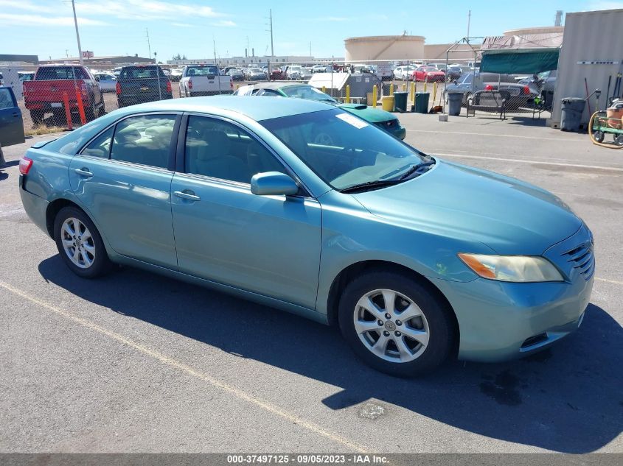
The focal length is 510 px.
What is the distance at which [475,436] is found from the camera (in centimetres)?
272

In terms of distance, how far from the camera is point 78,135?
15.1 feet

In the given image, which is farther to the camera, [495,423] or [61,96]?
[61,96]

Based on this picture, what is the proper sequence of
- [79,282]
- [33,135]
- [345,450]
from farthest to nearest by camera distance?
[33,135] → [79,282] → [345,450]

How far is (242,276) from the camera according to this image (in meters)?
3.65

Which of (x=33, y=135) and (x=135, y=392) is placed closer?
(x=135, y=392)

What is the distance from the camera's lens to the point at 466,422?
9.26ft

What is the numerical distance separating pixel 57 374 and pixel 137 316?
0.84 m

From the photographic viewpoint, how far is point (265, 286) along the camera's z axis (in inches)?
140

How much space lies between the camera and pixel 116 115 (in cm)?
442

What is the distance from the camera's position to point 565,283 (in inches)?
115

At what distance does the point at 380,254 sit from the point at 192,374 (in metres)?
1.44

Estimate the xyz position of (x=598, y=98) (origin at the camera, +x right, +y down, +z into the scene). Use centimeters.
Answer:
(800, -376, 1436)

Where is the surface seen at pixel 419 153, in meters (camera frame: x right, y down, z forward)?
(0.93, -0.68, 4.40)

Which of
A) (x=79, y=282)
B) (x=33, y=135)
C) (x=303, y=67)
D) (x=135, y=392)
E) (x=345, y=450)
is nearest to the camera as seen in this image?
(x=345, y=450)

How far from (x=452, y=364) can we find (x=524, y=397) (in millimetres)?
483

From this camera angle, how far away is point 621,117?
11266 millimetres

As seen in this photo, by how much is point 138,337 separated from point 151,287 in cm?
91

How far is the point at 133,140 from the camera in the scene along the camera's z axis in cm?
425

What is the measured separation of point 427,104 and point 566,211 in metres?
17.4

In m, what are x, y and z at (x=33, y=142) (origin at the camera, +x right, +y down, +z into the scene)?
(-7.12, -2.32, 13.19)

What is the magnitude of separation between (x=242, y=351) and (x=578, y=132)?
13887 mm

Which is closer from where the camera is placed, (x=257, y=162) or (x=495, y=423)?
(x=495, y=423)
